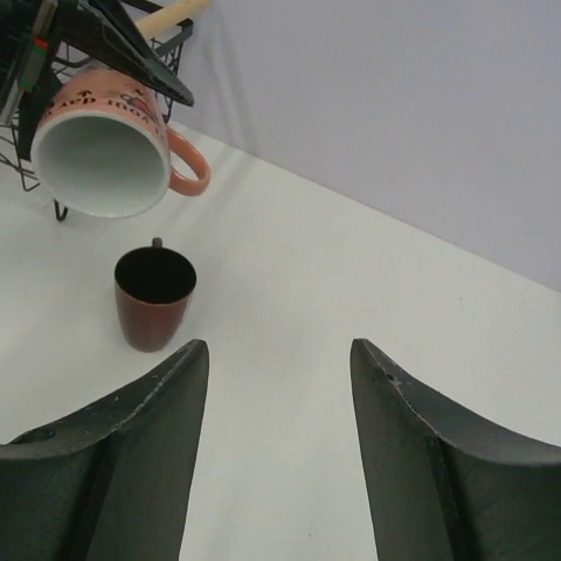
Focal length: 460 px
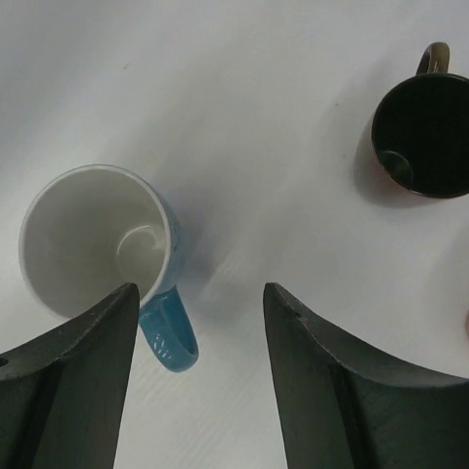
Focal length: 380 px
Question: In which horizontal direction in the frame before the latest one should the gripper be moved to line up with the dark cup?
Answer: Left.

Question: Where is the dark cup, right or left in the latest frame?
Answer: Right.

